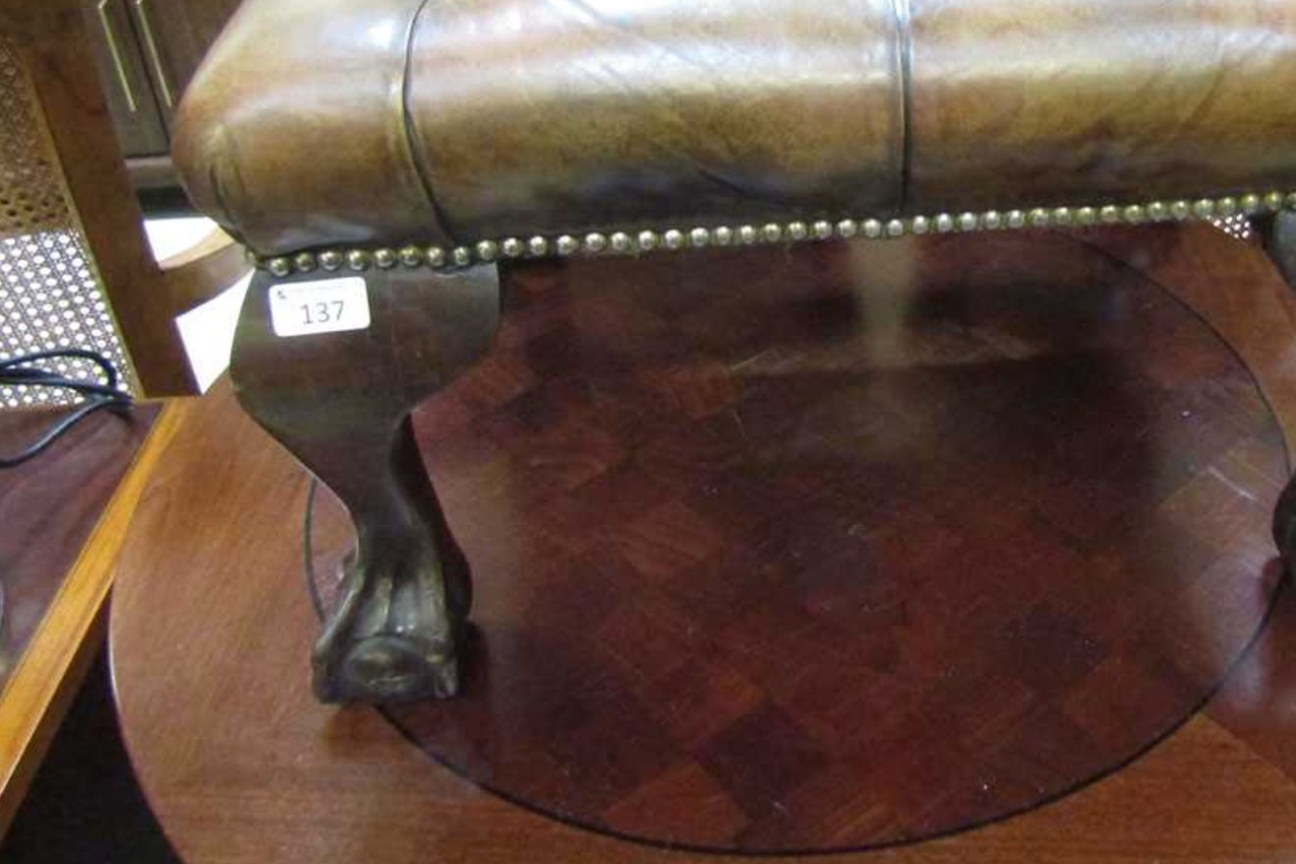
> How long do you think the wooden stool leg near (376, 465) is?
Probably 20.6 cm.
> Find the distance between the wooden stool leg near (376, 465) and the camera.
Roughly 76.5 cm from the viewpoint.
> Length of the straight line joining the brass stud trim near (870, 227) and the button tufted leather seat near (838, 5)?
Roughly 10.8 cm in a straight line.
